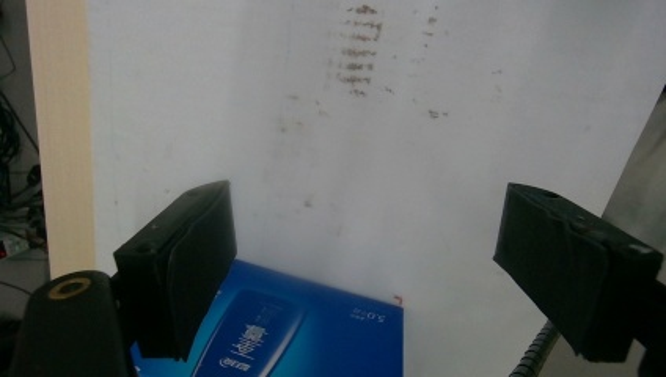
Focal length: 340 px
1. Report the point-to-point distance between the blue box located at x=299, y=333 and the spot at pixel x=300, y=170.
14.6 cm
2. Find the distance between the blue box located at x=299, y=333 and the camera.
28.5 cm
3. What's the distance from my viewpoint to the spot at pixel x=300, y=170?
32.8 cm
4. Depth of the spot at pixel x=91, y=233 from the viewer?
40.8 cm
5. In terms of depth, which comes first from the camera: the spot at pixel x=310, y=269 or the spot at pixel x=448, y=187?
the spot at pixel x=448, y=187
